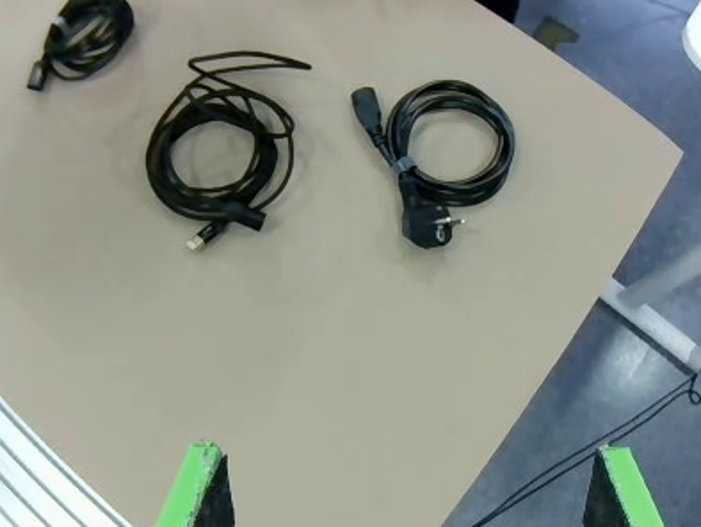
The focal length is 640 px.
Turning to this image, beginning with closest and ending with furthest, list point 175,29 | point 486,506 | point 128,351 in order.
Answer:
point 128,351, point 175,29, point 486,506

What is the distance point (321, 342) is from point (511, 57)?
34.5cm

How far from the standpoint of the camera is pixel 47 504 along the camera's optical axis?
615 millimetres

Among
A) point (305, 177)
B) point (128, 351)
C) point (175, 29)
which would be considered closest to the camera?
point (128, 351)

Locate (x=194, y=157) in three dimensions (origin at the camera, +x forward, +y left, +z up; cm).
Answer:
(57.9, 14.3, 9.7)

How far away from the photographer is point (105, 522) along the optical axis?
24.03 inches

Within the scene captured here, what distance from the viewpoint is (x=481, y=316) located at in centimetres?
54.3

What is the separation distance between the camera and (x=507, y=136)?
1.885ft

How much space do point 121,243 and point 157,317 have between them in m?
0.077

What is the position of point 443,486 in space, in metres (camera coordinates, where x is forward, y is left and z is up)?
(0.499, -0.074, -0.180)

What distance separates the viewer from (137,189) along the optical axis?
568mm

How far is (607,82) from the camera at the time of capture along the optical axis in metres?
1.666

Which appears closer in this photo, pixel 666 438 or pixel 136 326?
pixel 136 326

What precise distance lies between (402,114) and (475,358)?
231 millimetres

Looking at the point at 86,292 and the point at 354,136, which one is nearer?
the point at 86,292

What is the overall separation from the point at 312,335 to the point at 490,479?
101.0cm

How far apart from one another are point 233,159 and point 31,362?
257mm

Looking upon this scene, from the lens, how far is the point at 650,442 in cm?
138.2

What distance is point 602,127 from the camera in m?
0.603

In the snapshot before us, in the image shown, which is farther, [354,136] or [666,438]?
[666,438]

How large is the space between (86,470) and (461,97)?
1.561ft

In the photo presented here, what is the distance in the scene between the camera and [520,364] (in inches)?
20.90

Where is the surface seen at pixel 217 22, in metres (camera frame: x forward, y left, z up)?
(0.626, 0.138, 0.247)
